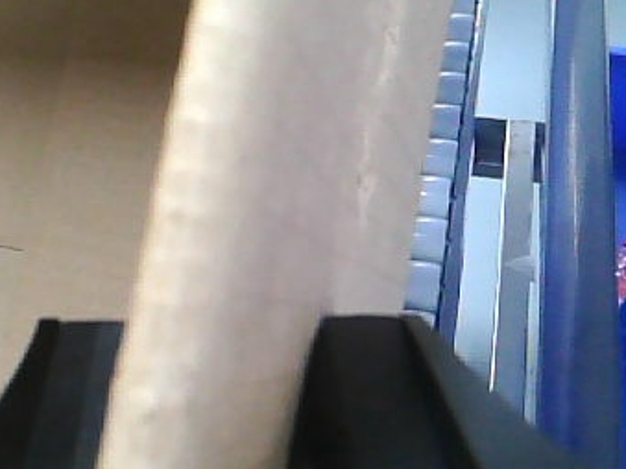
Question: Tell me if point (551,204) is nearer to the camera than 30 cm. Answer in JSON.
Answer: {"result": false}

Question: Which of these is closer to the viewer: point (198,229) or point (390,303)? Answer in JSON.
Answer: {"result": "point (198,229)"}

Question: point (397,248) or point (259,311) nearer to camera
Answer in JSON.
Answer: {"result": "point (259,311)"}

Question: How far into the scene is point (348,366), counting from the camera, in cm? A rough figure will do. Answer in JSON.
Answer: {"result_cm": 10}

